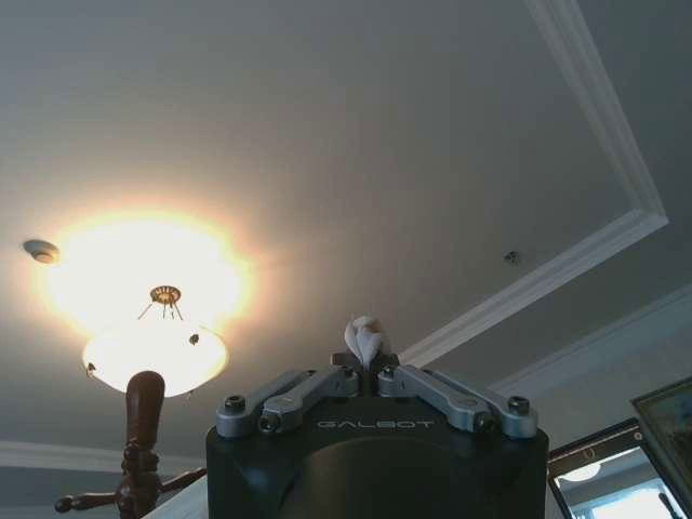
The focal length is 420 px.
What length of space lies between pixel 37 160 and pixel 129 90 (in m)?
0.422

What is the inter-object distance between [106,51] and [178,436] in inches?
114.90

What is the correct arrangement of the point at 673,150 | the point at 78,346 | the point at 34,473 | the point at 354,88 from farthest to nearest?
the point at 34,473
the point at 78,346
the point at 673,150
the point at 354,88

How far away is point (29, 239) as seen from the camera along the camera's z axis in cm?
164.3

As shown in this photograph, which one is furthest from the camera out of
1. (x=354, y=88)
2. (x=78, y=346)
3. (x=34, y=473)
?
(x=34, y=473)

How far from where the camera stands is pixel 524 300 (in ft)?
8.509

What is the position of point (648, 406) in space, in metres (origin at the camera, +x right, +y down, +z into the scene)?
(2.026, 0.959, 2.772)

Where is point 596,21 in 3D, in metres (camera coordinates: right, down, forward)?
(0.811, -0.765, 1.339)

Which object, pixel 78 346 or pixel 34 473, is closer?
pixel 78 346

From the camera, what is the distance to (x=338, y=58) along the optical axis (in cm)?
139.1

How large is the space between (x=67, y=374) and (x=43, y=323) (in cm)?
50.7

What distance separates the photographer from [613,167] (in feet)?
6.638

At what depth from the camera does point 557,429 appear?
309.4 centimetres

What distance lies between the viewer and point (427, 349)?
2904mm

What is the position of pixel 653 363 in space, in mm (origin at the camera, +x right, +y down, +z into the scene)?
(2124, 700, 2857)

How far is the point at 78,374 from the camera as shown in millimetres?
2404

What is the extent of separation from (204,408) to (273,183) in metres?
2.040

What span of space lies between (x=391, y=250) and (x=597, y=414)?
208.4cm

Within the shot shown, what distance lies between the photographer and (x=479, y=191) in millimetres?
1979

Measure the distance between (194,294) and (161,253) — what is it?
1.058 feet

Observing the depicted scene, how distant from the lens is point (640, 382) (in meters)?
2.863

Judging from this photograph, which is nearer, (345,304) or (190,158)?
(190,158)
